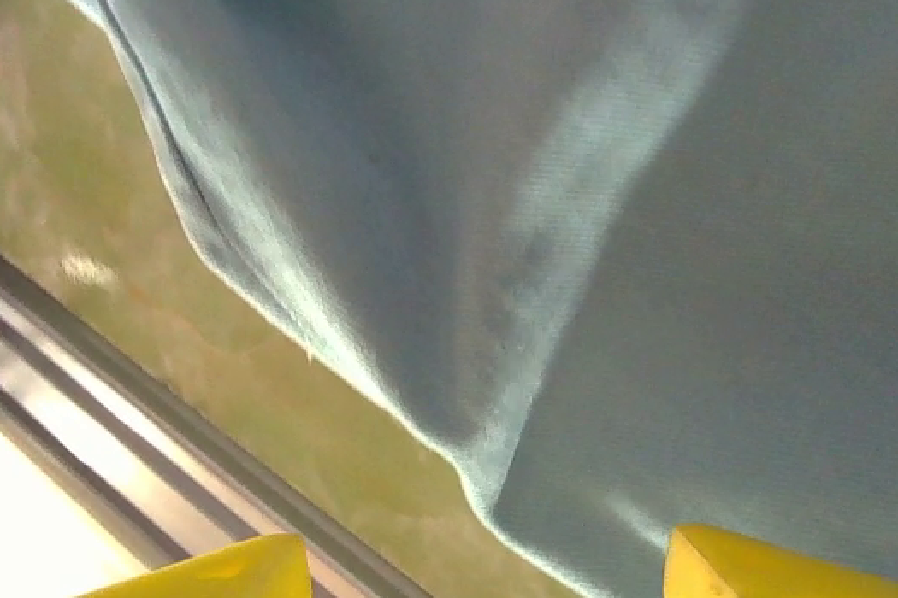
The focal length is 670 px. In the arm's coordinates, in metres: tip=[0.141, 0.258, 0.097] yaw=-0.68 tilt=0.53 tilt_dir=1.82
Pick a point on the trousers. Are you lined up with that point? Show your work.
Trousers: at (693, 147)
Where the gripper would land: (624, 408)
Gap right in the picture ≈ 0.017 m
Gap up in the picture ≈ 0.062 m
Picture right, in the arm's axes = (cos(yaw), sin(yaw)) = (cos(-0.68), sin(-0.68)) = (0.778, -0.629)
Picture up, in the arm's axes = (-sin(yaw), cos(yaw)) = (0.629, 0.778)
Move = gap right × picture right + gap up × picture up = 0.017 × (0.778, -0.629) + 0.062 × (0.629, 0.778) = (0.052, 0.038) m
Target = tip + move = (0.141, 0.258) + (0.052, 0.038) = (0.193, 0.296) m
Distance to move = √(0.052² + 0.038²) = 0.064 m
Lined up (within 0.02 m)? 0.064 ≥ 0.02, so no
